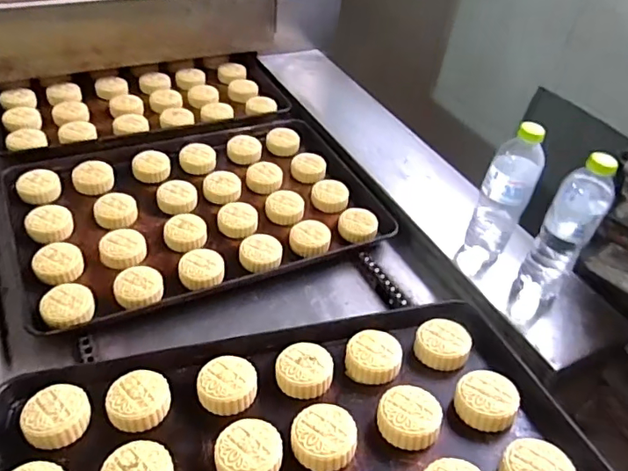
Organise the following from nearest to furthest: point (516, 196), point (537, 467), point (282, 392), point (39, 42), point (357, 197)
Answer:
1. point (537, 467)
2. point (282, 392)
3. point (516, 196)
4. point (357, 197)
5. point (39, 42)

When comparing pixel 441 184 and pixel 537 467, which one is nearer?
pixel 537 467

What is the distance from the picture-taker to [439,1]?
1.827m

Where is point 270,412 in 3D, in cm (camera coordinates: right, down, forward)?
(-5.2, 20.7, 59.9)

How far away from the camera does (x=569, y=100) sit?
4.619 ft

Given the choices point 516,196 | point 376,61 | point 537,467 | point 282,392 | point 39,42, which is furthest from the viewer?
point 376,61

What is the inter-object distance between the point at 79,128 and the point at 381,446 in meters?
0.833

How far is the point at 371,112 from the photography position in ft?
3.947

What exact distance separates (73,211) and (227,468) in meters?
0.574

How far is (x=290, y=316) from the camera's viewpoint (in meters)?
0.792

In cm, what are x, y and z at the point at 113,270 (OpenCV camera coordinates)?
(-30.9, 5.4, 79.7)

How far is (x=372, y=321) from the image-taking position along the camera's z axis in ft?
2.202

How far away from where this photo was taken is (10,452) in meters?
0.535

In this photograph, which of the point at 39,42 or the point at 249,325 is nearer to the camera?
the point at 249,325

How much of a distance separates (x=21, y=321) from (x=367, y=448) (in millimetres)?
494

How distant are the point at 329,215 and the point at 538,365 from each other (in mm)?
426

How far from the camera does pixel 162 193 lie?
0.895 m

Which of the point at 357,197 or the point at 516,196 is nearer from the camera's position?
the point at 516,196

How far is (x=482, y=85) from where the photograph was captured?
169.3cm

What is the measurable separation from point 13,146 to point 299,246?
0.578m

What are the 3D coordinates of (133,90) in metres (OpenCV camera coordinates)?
(-0.425, -0.339, 1.231)

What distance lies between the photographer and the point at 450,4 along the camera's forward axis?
181.4cm

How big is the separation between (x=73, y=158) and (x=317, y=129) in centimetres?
48.4
